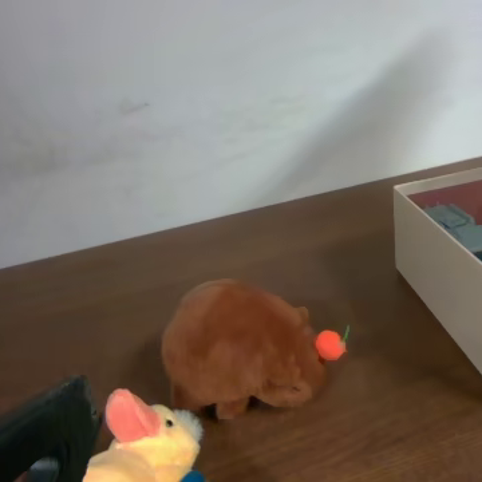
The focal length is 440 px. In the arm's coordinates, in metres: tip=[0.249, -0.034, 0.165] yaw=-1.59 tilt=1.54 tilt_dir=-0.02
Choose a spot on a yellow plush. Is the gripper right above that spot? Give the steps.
Yellow plush: pixel (145, 435)
Where the gripper would land: below the image
Error right in the image ≈ -0.109 m
Error up in the image ≈ 0.098 m
Image right, in the arm's axes = (cos(yaw), sin(yaw)) = (cos(-1.59), sin(-1.59)) = (-0.019, -1.000)
Image up, in the arm's axes = (-sin(yaw), cos(yaw)) = (1.000, -0.019)
Move = error right · image right + error up · image up = -0.109 · (-0.019, -1.000) + 0.098 · (1.000, -0.019) = (0.100, 0.107) m
Goal = tip + move = (0.249, -0.034) + (0.100, 0.107) = (0.349, 0.073) m
Distance to move = √(0.100² + 0.107²) = 0.146 m
Lined up (within 0.02 m)? 0.146 ≥ 0.02, so no
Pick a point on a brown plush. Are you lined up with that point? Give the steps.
Brown plush: pixel (241, 344)
Where the gripper would land: below the image
Error right in the image ≈ -0.057 m
Error up in the image ≈ 0.150 m
Image right, in the arm's axes = (cos(yaw), sin(yaw)) = (cos(-1.59), sin(-1.59)) = (-0.019, -1.000)
Image up, in the arm's axes = (-sin(yaw), cos(yaw)) = (1.000, -0.019)
Move = error right · image right + error up · image up = -0.057 · (-0.019, -1.000) + 0.150 · (1.000, -0.019) = (0.151, 0.054) m
Goal = tip + move = (0.249, -0.034) + (0.151, 0.054) = (0.400, 0.020) m
Distance to move = √(0.151² + 0.054²) = 0.160 m
Lined up (within 0.02 m)? 0.160 ≥ 0.02, so no
